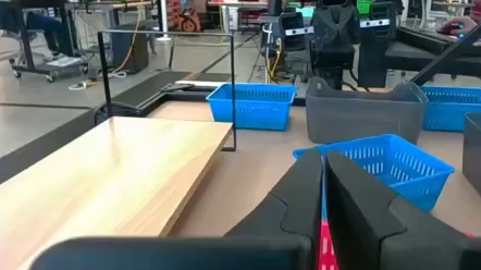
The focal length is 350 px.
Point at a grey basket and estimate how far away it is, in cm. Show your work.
Position in the image: (349, 114)
Edges: (306, 110), (424, 110)
Span in the image = 424 − 306 = 118 px
Physical span ≈ 18.4 cm
Depth = focal length × physical span ÷ span in the image = 350 × 18.4 ÷ 118 = 54.6 cm
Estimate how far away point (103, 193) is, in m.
0.362
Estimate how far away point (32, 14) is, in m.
3.284
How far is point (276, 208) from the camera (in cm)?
6.8
